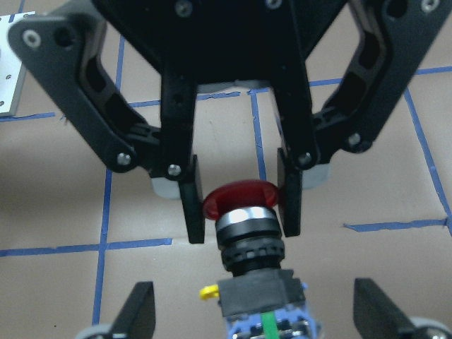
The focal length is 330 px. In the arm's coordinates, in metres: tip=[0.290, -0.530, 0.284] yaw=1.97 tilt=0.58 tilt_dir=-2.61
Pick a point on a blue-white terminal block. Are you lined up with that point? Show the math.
Blue-white terminal block: at (265, 321)
Where the gripper would land: (251, 287)
Gap right in the image ≈ 0.005 m
Gap up in the image ≈ -0.016 m
Image right, in the arm's axes = (cos(yaw), sin(yaw)) = (cos(1.97), sin(1.97)) = (-0.389, 0.921)
Image up, in the arm's axes = (-sin(yaw), cos(yaw)) = (-0.921, -0.389)
Move = gap right * image right + gap up * image up = 0.005 * (-0.389, 0.921) + (-0.016) * (-0.921, -0.389) = (0.013, 0.011) m
Target = tip + move = (0.290, -0.530) + (0.013, 0.011) = (0.303, -0.519) m
Length of the move = sqrt(0.013^2 + 0.011^2) = 0.017 m
Lined up (within 0.02 m)? 0.017 < 0.02, so yes
